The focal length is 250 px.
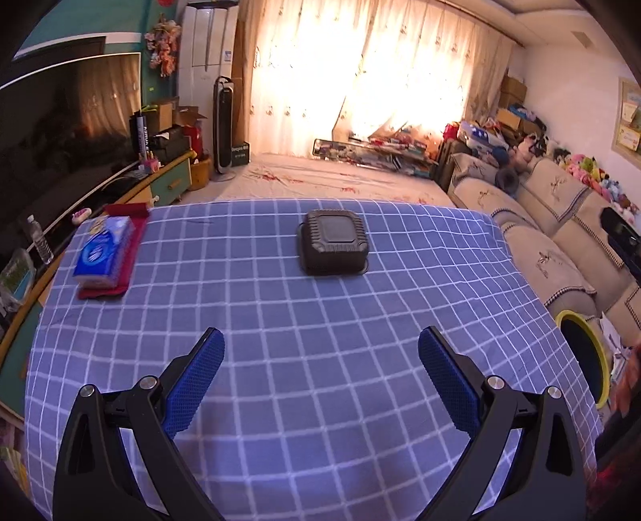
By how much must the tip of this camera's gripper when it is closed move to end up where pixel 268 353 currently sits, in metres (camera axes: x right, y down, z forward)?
(-0.035, 0.028, 0.032)

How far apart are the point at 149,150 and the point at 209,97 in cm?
75.2

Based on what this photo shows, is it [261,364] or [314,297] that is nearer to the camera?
[261,364]

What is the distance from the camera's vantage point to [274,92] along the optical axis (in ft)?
6.583

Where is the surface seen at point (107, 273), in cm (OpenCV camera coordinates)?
(-18.8, 0.9, 16.0)

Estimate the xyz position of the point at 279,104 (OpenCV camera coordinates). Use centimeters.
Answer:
(-39.2, -161.0, 209.0)

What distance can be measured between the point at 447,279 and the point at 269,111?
254.0 cm

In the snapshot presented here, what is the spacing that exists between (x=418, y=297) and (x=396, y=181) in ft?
6.475

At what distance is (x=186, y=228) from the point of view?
23.3 centimetres

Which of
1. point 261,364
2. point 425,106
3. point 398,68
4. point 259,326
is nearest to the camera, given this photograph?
point 261,364

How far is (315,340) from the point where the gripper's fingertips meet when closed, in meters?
0.050

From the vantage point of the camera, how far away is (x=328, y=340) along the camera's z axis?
177 millimetres

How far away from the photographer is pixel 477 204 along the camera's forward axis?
1.435m

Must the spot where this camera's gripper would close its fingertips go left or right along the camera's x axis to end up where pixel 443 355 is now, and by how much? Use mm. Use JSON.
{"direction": "right", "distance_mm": 48}

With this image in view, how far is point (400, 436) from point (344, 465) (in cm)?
4.1

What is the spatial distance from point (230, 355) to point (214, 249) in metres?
0.113

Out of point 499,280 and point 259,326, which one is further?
point 499,280

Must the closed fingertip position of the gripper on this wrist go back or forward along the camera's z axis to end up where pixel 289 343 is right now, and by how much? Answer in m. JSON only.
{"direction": "forward", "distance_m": 0.041}

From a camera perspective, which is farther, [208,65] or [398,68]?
[398,68]

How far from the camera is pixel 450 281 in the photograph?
0.244 m

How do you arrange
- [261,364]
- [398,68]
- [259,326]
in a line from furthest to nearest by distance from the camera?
[398,68] → [259,326] → [261,364]

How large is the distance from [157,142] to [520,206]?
2.648 m

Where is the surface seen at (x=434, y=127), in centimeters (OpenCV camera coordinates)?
(124.9, -147.0, 213.7)

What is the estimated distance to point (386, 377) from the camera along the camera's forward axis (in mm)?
158

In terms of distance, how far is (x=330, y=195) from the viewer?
5.109ft

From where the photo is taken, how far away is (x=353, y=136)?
2313mm

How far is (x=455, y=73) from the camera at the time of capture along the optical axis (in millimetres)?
1682
